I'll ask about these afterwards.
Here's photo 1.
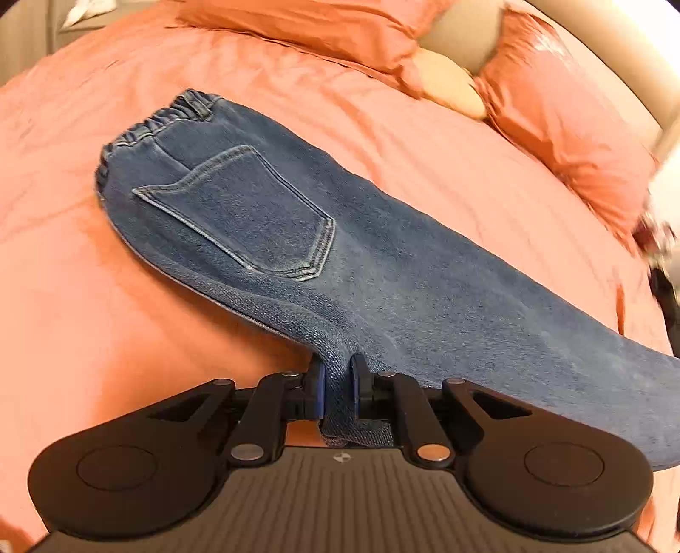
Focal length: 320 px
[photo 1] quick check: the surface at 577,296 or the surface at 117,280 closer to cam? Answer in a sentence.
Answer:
Out of the surface at 577,296 and the surface at 117,280, closest to the camera is the surface at 117,280.
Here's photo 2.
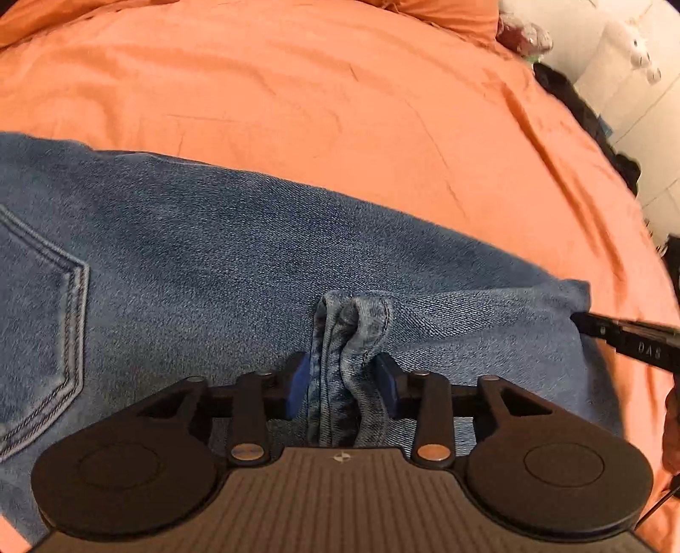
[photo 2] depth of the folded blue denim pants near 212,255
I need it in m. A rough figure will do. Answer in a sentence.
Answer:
The range from the camera to the folded blue denim pants near 212,255 is 0.15 metres.
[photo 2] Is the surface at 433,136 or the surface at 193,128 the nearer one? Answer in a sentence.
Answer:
Measured from the camera, the closer of the surface at 433,136 and the surface at 193,128 is the surface at 193,128.
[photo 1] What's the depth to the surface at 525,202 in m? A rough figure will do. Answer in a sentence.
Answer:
The depth at the surface at 525,202 is 0.49 metres.
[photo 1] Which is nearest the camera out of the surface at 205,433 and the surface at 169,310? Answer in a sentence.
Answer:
For the surface at 205,433 versus the surface at 169,310, closer to the camera is the surface at 205,433.
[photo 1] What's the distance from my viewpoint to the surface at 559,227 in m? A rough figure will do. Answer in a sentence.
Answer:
The surface at 559,227 is at a depth of 0.49 metres.
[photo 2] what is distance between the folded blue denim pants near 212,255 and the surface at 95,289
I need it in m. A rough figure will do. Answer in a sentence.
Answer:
As the crow flies, the folded blue denim pants near 212,255 to the surface at 95,289 is 0.07 metres.
